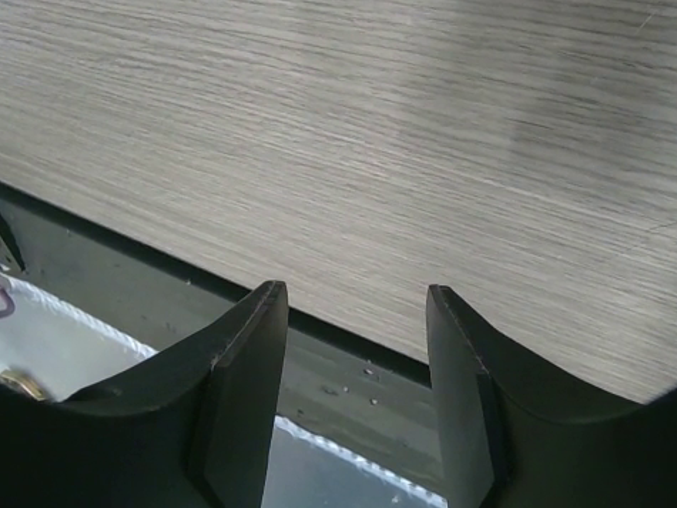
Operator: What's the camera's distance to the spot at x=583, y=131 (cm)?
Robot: Its depth is about 15.2 cm.
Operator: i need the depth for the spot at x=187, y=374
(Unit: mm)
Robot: Estimated at 83 mm.
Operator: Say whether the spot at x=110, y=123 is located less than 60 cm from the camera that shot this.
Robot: Yep
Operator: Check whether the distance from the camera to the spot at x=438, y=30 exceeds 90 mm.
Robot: Yep
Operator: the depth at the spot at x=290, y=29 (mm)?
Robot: 181 mm or so.
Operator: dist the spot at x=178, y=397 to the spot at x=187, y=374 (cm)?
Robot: I get 1.3 cm.
